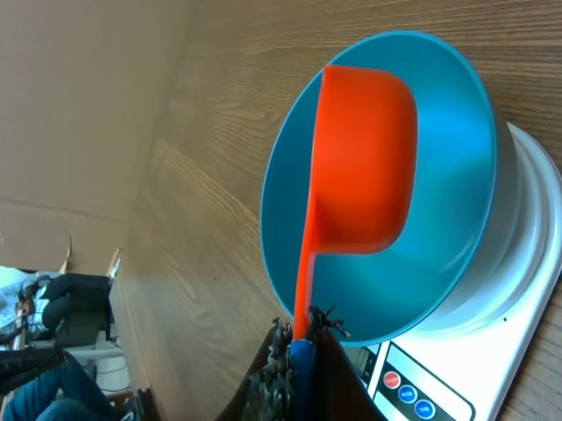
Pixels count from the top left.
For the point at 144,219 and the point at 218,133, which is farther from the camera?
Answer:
The point at 144,219
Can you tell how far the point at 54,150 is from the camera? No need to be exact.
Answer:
831 mm
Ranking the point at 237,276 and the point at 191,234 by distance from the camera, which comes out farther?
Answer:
The point at 191,234
